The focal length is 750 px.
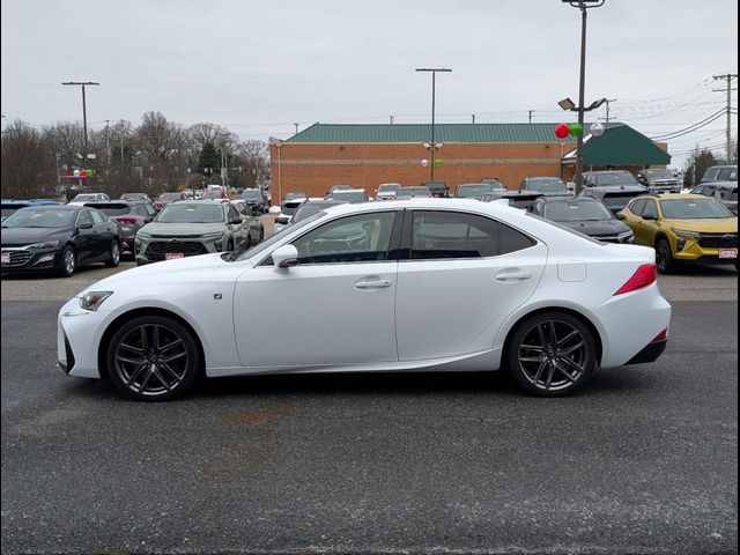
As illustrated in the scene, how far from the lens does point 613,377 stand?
251 inches

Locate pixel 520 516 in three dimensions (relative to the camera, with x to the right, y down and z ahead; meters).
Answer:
(0.75, 1.18, 3.71)

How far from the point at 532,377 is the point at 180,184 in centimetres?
6371

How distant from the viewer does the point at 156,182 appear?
60156 mm

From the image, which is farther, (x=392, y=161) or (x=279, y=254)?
(x=392, y=161)

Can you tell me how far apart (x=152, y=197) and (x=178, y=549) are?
57.8 m

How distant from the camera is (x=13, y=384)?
607cm

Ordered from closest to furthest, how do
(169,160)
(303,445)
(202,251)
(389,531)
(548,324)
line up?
(389,531), (303,445), (548,324), (202,251), (169,160)

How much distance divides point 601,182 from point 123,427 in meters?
28.8

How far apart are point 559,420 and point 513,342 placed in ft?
2.37

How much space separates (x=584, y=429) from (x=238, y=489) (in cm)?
232

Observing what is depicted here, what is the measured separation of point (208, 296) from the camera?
5570 millimetres

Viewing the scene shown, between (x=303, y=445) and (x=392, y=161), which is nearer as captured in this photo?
(x=303, y=445)

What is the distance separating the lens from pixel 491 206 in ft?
19.8

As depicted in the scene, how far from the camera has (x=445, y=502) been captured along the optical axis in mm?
3877

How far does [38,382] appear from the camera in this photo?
630 cm

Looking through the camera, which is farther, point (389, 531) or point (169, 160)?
point (169, 160)

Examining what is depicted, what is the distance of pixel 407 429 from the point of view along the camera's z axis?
5.00 metres

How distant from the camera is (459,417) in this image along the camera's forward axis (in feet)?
17.3

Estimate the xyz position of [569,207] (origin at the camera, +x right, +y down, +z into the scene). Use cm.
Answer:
(430, -151, 1617)

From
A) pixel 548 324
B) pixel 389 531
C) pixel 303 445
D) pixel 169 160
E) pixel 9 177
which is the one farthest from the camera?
pixel 169 160

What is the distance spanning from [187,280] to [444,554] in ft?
10.2

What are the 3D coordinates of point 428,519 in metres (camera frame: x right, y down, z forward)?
(0.29, 1.19, 3.68)
